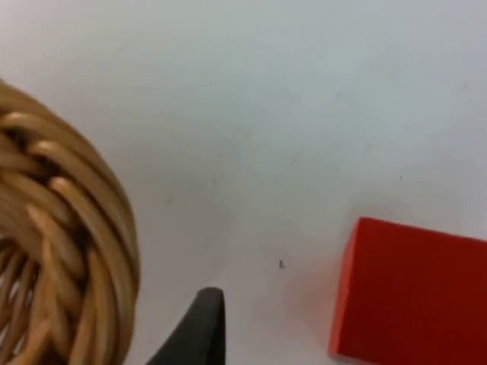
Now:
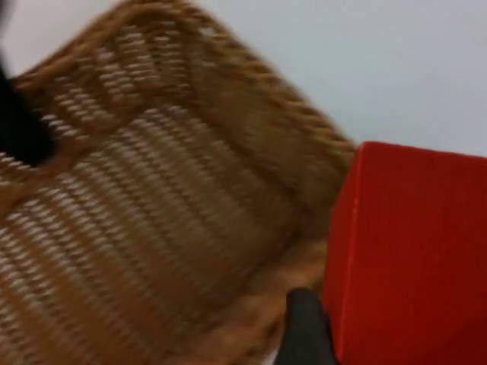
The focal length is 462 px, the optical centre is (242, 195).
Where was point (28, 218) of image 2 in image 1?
out of view
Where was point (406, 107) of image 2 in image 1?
[313, 23]
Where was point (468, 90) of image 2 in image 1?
out of view
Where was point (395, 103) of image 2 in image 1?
[294, 21]
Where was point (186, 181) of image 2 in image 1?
out of view
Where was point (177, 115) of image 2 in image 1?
out of view
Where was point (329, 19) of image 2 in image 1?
out of view
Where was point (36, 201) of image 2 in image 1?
out of view
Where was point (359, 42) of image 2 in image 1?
out of view
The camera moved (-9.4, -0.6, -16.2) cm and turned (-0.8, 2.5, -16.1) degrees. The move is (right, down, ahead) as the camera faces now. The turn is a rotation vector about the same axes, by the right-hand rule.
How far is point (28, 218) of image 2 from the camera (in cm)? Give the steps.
Same point in image 1: out of view, so can't triangulate
Depth ~ 36.0 cm
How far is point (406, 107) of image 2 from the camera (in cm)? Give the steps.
Same point in image 1: (313, 23)
Lens distortion: small
Without the rotation = (313, 23) rotated by (0.8, -2.5, 16.1) degrees = (339, 41)
Shift in x = 339 - 406 = -67 px
Pixels from centre = 339 - 242 = 97 px
Depth = (focal length * move right - pixels from centre * move ahead) / shift = (462 * (-9.4) - 97 * (-16.2)) / (-67) = (-4342.8 - (-1571.4)) / (-67) = -2771.4 / (-67) = 41.4 cm
